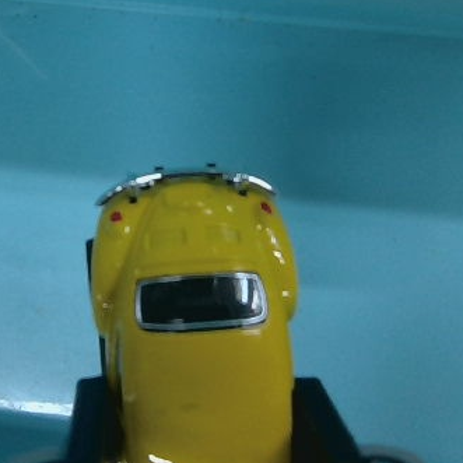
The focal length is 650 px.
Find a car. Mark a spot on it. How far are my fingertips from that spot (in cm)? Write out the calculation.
Where the fingertips would meet: pixel (198, 416), depth ~ 16.0 cm
Car: pixel (193, 269), depth ~ 13.6 cm
Ahead = object depth - fingertip depth = 13.6 - 16.0 = -2.4 cm
Right of the fingertips ~ -0.3 cm
Down from the fingertips ~ -3.9 cm
Straight-line distance = sqrt(ahead**2 + right**2 + down**2) = sqrt((-2.4)**2 + (-0.3)**2 + (-3.9)**2) = 4.6 cm
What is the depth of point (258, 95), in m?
0.216
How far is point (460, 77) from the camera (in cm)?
20.9
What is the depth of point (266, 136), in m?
0.220
